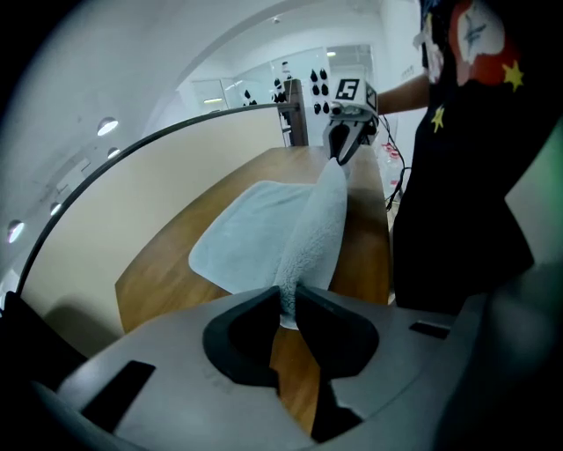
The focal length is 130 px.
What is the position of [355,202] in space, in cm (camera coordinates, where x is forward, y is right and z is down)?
(27.7, 16.3, -5.0)

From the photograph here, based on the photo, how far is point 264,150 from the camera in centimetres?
72.7

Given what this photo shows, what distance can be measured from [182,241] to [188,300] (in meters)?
0.167

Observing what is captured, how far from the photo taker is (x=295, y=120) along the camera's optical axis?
1.123 m

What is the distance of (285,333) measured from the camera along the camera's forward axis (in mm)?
135

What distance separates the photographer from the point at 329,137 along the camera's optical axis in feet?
0.880

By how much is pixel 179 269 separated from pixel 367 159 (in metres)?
0.678

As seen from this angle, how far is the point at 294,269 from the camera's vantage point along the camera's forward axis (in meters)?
0.115

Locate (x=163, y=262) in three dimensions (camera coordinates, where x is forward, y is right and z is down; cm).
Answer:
(24.6, -28.9, 9.3)

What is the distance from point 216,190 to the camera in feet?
1.486

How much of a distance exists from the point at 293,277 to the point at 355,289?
0.107 m

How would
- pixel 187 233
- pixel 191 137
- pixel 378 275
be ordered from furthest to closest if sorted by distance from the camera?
pixel 191 137 > pixel 187 233 > pixel 378 275

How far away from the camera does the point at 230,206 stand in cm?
34.5

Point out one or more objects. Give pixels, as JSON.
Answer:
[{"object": "curved cream partition", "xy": [159, 195]}]

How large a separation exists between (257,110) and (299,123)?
79.6 cm

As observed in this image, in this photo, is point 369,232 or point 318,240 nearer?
point 318,240

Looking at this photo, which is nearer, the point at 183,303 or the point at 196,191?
the point at 183,303

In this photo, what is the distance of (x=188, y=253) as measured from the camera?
255mm
